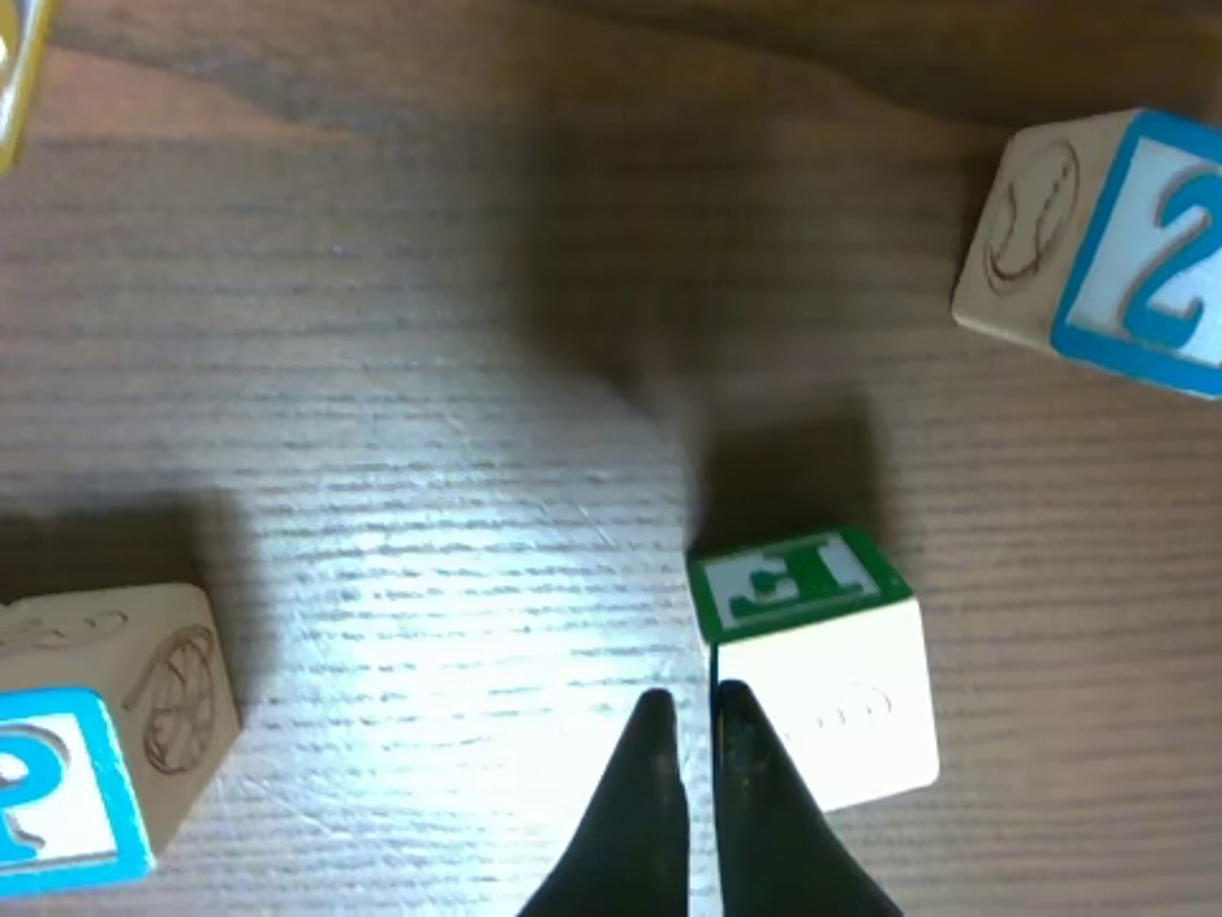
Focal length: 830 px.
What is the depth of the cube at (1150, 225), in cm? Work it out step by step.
True span ~ 3.0 cm
Endpoints: (1103, 367), (1186, 120)
Span in pixels = sqrt((1186 - 1103)**2 + (367 - 120)**2) = 261 px
Depth = focal length * true span / span in pixels = 830 * 3.0 / 261 = 9.5 cm
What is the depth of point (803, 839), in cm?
6.1
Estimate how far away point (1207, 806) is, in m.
0.163
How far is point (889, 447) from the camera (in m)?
0.135
